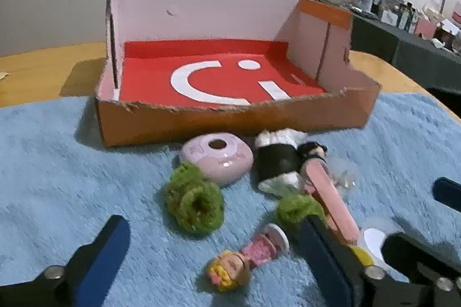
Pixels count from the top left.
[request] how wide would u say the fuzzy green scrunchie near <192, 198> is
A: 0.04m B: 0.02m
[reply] A: 0.04m
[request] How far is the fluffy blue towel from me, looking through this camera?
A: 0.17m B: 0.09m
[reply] A: 0.17m
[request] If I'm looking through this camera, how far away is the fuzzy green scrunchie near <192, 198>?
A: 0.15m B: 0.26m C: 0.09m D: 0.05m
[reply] A: 0.15m
